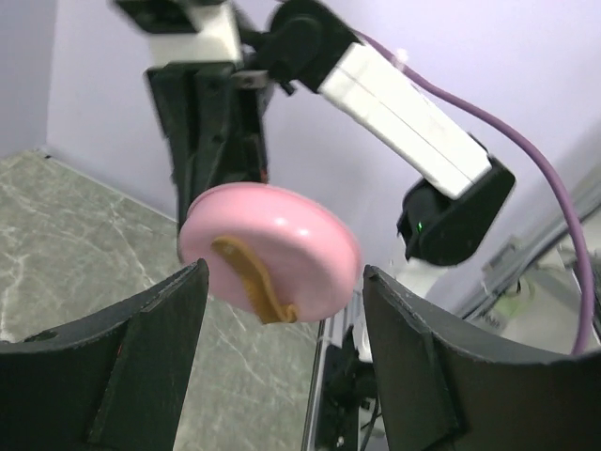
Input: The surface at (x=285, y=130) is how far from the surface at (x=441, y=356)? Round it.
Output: 0.68 m
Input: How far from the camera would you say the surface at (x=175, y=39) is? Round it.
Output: 0.23 m
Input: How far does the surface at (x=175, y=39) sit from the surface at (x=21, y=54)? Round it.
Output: 0.61 m
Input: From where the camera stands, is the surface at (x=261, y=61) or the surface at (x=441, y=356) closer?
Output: the surface at (x=441, y=356)
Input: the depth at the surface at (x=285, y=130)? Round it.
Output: 0.72 m
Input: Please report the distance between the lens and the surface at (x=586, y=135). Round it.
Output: 0.65 m
